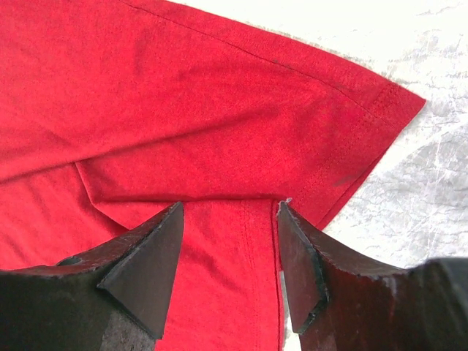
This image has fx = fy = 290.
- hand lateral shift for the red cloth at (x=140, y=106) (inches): left: 3
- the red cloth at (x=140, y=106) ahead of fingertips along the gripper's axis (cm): 11
